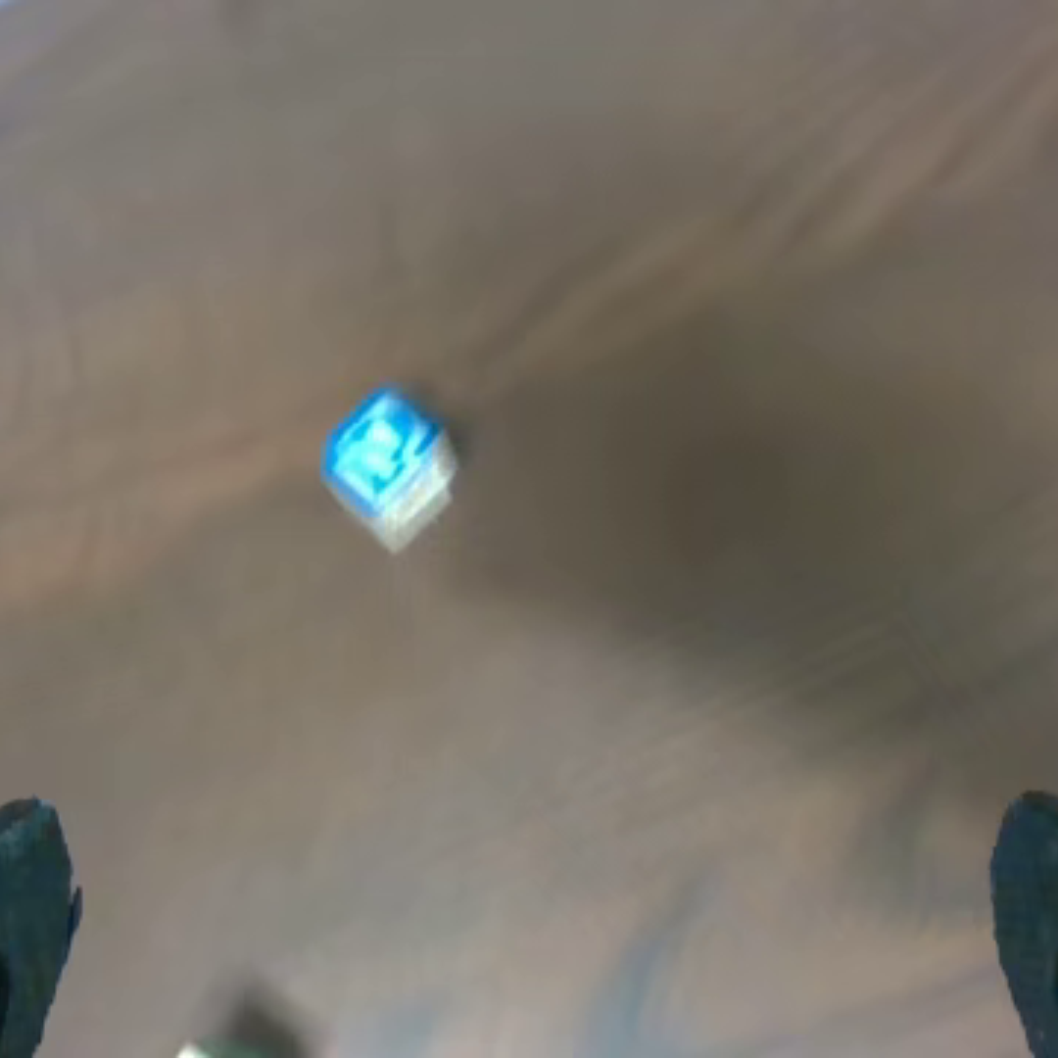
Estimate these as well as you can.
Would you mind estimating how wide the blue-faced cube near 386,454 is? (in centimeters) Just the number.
4.6
